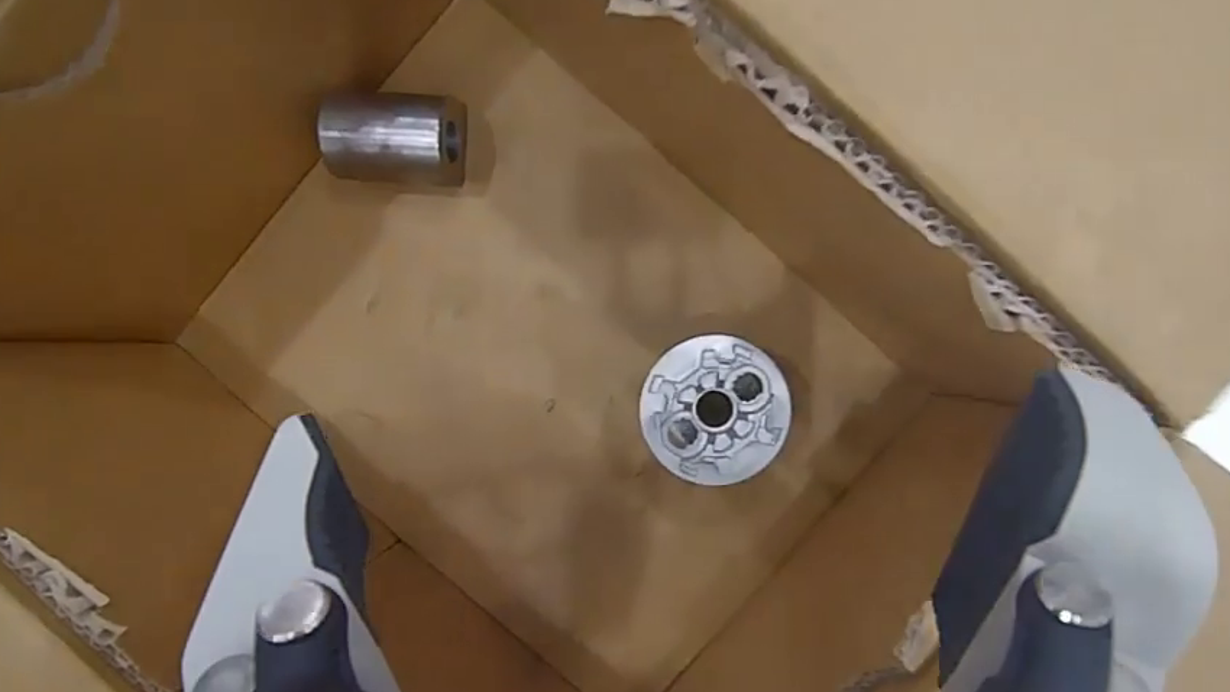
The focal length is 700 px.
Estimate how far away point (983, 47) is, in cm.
16.5
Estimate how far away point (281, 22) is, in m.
0.25
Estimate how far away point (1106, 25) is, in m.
0.16
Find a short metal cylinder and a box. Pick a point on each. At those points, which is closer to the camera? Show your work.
Short metal cylinder: at (413, 141), depth ≈ 29.0 cm
Box: at (870, 3), depth ≈ 16.4 cm
Depths: 16.4 < 29.0
Closer to the camera: box
